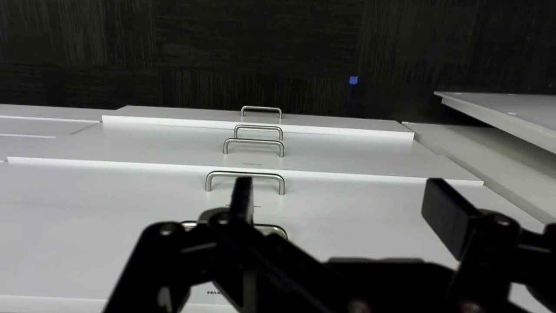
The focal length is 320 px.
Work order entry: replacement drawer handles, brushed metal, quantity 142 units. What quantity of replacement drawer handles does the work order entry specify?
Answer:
The work order entry specifies 142 units.
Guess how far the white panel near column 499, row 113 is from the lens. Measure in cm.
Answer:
Its depth is about 73.6 cm.
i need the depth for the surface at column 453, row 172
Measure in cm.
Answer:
The camera is 55.2 cm from the surface at column 453, row 172.
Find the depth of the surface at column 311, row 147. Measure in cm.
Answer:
I'd say 66.3 cm.
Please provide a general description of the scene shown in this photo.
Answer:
The photo shows a stack of white drawer-like fronts fitted with metal bar handles, viewed along their length. A dark surface with a small blue object on it lies beyond them, and another white panel projects at the right. Black parts of a gripper occupy the lower foreground.
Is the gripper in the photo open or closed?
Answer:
It is open.
